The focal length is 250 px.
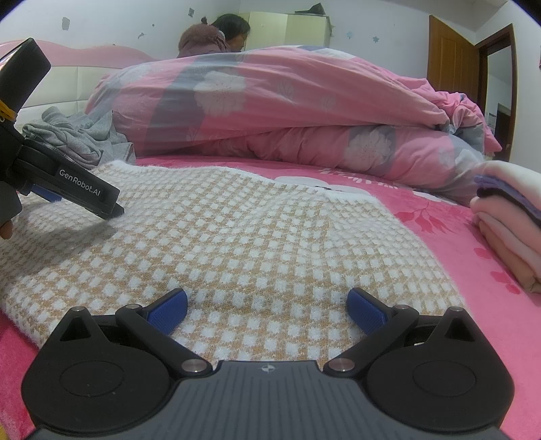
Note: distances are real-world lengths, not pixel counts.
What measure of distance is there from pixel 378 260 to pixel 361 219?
0.274ft

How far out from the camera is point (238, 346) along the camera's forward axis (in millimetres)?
116

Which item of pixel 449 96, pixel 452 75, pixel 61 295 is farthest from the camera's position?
pixel 452 75

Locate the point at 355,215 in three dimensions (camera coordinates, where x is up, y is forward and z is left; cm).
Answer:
(1.7, 24.7, -8.8)

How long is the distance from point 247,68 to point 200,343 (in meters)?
0.579

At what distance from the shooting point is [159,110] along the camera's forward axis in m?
0.543

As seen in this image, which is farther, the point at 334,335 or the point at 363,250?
the point at 363,250

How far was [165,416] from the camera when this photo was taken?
0.038 meters

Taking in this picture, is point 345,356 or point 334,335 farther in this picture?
point 334,335

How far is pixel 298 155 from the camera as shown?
644 mm

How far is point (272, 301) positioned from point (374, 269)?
0.071 metres

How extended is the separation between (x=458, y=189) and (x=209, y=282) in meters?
0.750

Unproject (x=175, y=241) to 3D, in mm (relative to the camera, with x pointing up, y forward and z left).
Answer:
(-7, 174, 68)

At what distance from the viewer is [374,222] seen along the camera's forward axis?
0.237 metres

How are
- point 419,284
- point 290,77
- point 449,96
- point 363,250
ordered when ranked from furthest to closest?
point 449,96 > point 290,77 > point 363,250 > point 419,284

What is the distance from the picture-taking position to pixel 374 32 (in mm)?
1804

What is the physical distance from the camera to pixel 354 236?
0.198 m

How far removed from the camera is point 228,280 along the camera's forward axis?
0.151 metres

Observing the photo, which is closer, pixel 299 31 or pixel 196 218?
pixel 196 218

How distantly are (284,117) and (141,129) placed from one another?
0.374 m

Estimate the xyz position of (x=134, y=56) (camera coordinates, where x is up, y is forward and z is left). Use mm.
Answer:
(1110, 1128, 849)

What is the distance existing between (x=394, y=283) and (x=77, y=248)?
8.50 inches

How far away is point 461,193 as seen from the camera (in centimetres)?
58.2
